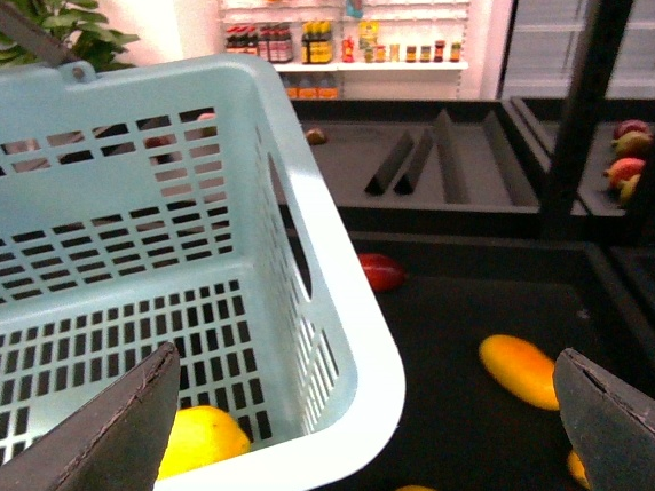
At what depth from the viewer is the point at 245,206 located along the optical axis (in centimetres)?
39.2

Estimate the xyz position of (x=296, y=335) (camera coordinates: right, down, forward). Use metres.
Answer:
(-0.021, 0.059, 0.298)

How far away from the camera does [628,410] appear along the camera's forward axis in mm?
77

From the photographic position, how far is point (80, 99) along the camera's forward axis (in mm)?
310

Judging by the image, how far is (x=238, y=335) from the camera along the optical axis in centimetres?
39.7

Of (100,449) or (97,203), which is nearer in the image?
(100,449)

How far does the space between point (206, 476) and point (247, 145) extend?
25.6 cm

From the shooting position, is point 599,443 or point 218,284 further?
point 218,284

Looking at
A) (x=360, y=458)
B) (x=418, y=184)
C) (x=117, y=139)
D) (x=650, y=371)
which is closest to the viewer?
(x=360, y=458)

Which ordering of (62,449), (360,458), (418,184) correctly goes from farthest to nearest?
(418,184)
(360,458)
(62,449)

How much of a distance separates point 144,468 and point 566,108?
77.4cm

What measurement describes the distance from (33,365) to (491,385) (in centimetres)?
52.0

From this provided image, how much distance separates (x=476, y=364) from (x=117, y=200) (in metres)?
0.50

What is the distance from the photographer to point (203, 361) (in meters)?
0.38

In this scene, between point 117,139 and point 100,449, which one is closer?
point 100,449

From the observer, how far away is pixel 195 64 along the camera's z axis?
32.3 centimetres

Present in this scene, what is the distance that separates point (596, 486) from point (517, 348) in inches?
21.51

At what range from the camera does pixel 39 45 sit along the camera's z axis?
0.28 metres

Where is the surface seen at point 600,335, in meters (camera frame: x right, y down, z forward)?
(0.408, 0.135, 0.671)

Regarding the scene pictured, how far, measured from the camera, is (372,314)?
19.6 centimetres

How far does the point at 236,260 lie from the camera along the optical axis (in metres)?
0.44

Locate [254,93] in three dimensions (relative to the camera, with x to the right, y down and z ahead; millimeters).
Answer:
(-49, -103, 311)
